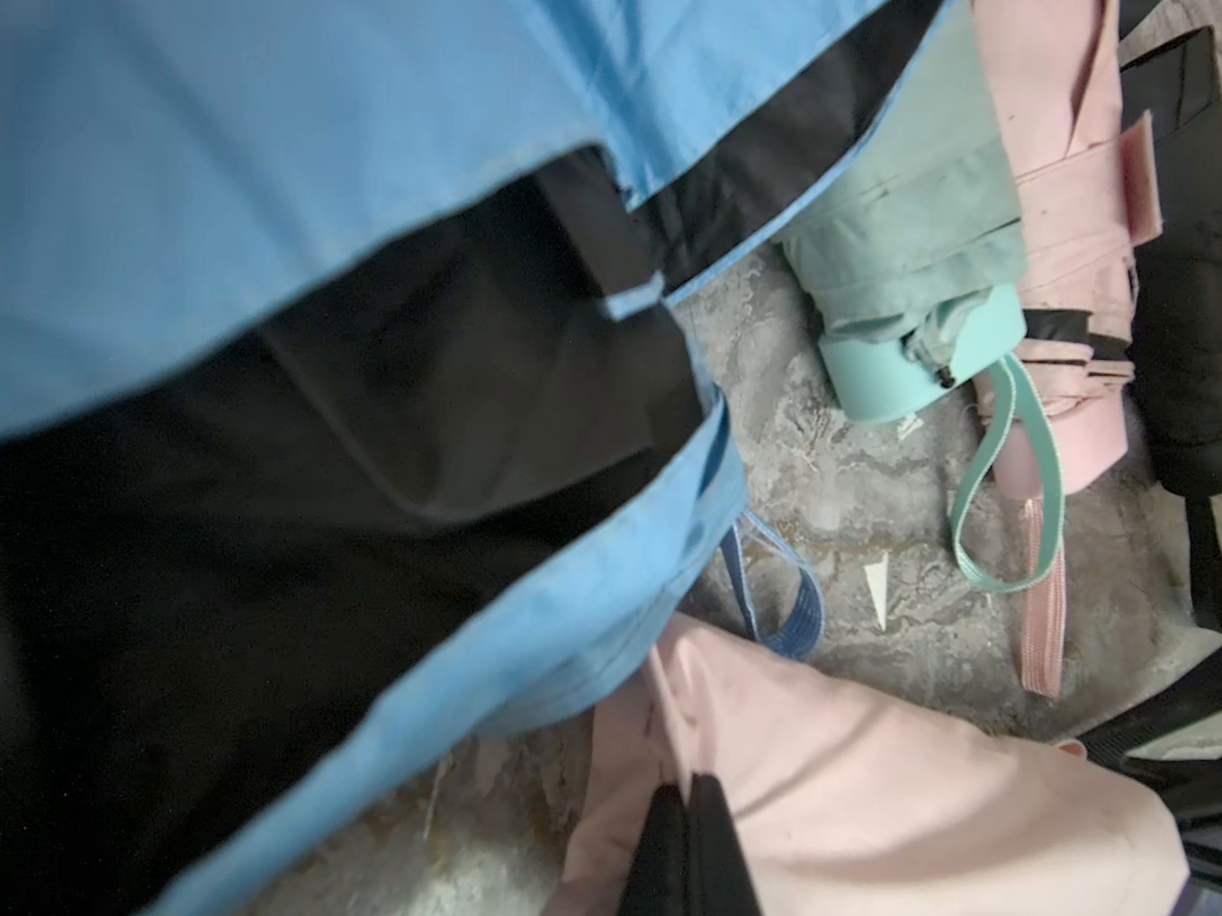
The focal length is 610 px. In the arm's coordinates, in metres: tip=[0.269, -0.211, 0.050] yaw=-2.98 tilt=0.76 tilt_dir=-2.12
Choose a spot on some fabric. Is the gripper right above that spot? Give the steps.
Fabric: at (1059, 860)
Where the gripper would land: (596, 735)
Error right in the image ~ 0.083 m
Error up in the image ~ -0.025 m
Image right, in the arm's axes = (cos(yaw), sin(yaw)) = (cos(-2.98), sin(-2.98)) = (-0.987, -0.161)
Image up, in the arm's axes = (-sin(yaw), cos(yaw)) = (0.161, -0.987)
Move = error right * image right + error up * image up = 0.083 * (-0.987, -0.161) + (-0.025) * (0.161, -0.987) = (-0.086, 0.011) m
New position = tip + move = (0.269, -0.211) + (-0.086, 0.011) = (0.183, -0.200) m
Length of the move = sqrt((-0.086)**2 + 0.011**2) = 0.087 m
Lined up (within 0.02 m)? 0.087 >= 0.02, so no
